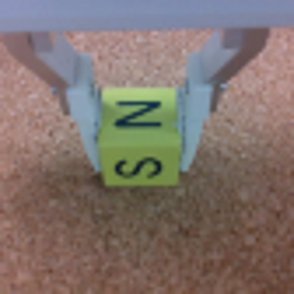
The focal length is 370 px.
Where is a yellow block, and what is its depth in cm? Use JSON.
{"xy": [141, 141], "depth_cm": 16.3}
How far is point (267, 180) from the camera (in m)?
0.179
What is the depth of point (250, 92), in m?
0.217
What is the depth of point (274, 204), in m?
0.171
